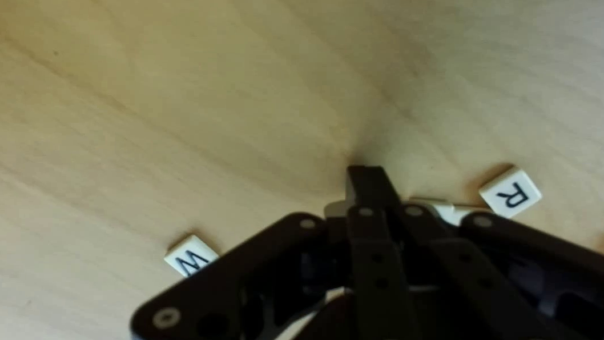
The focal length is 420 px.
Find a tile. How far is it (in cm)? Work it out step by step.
Position in the image: (189, 255)
Opposite edges: (173, 267), (206, 245)
Size in the image = √((206 − 173)² + (267 − 245)²) = 40 px
Physical size ≈ 1.9 cm
Depth = focal length × physical size / size in the image = 420 × 1.9 / 40 = 19.9 cm
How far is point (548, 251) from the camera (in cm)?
10.6
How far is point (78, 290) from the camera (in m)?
0.204
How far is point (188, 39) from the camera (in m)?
0.149
